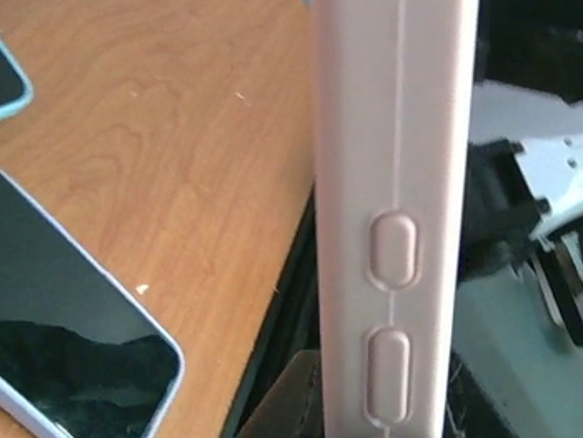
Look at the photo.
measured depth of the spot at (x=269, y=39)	59.1 cm
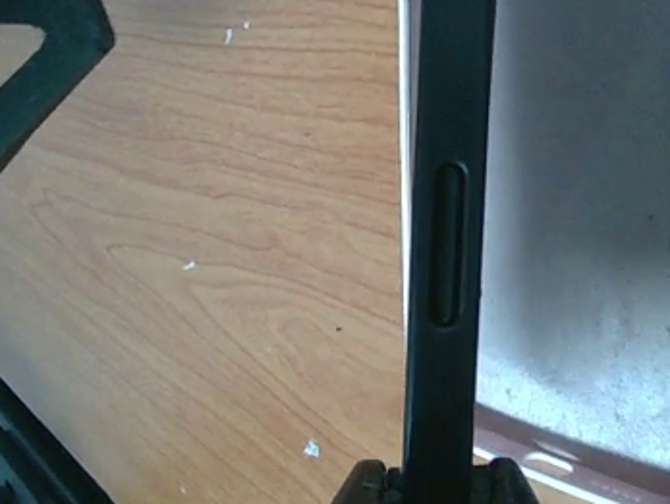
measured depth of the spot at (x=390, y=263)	19.2 cm
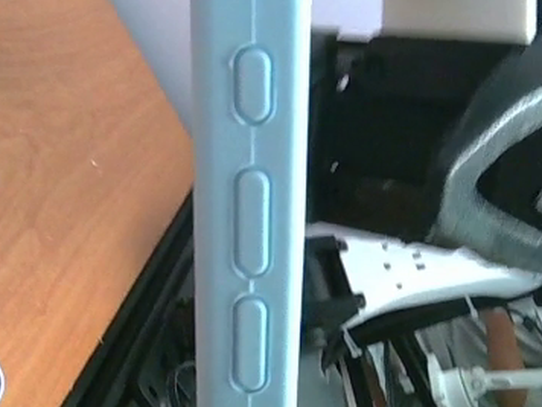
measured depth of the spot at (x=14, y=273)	36.3 cm
